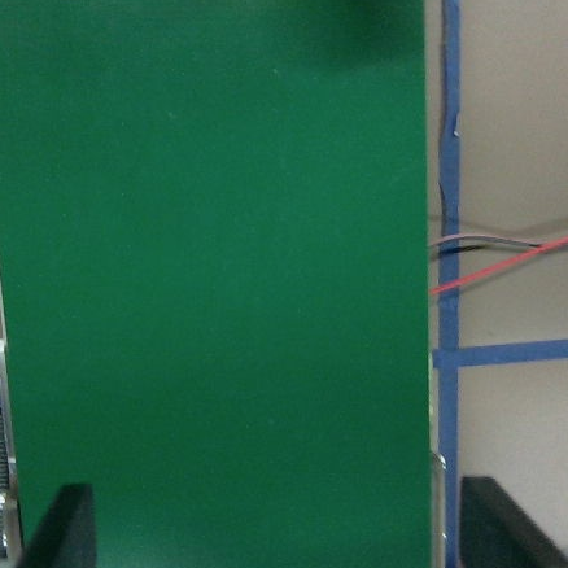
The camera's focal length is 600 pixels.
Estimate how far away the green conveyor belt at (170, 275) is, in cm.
20.5
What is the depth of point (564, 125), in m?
0.282
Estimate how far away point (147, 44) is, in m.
0.195
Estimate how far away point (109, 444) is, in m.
0.211
